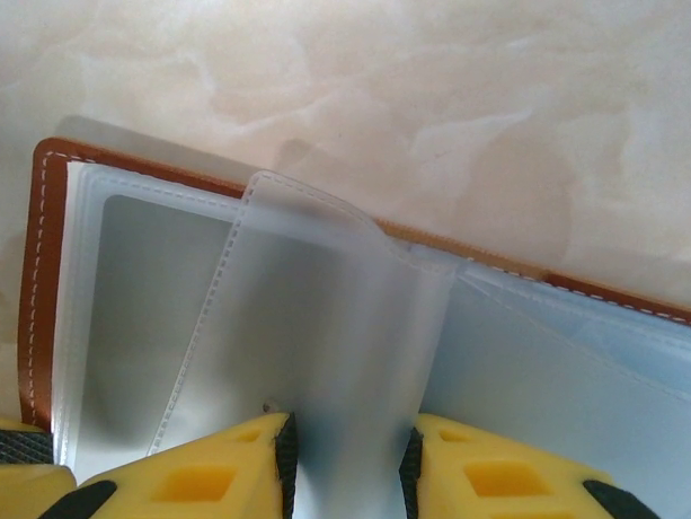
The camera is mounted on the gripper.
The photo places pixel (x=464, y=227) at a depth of 8.6 cm.
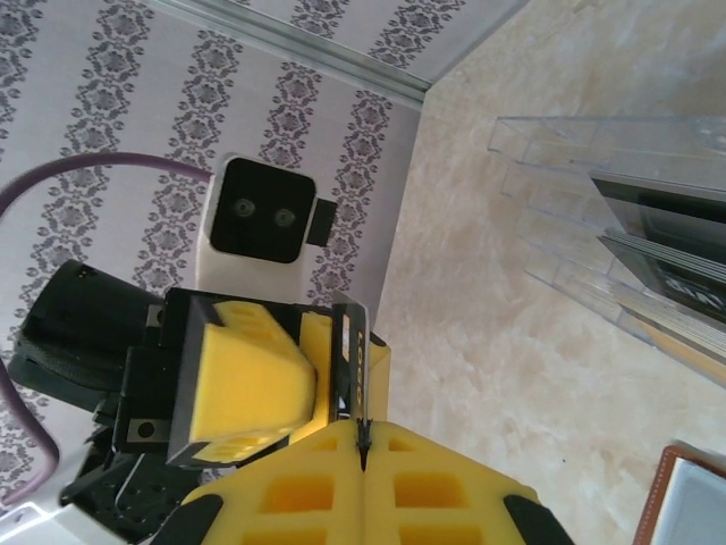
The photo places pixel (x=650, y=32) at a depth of 32.0 cm.
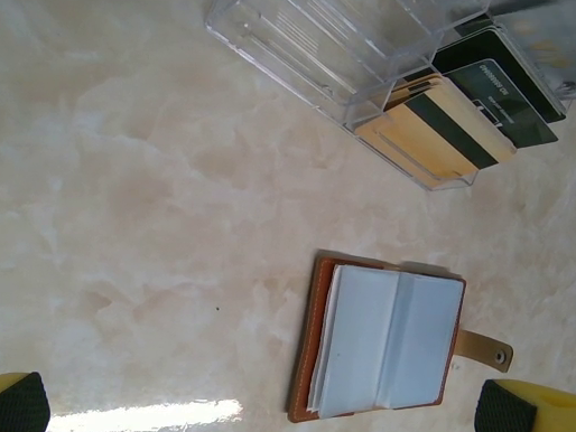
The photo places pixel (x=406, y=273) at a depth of 30.9 cm.
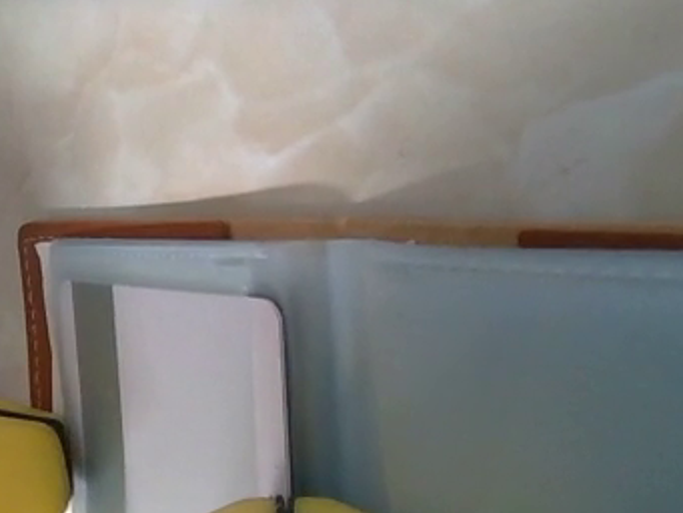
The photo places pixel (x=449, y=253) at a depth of 8.6 cm.
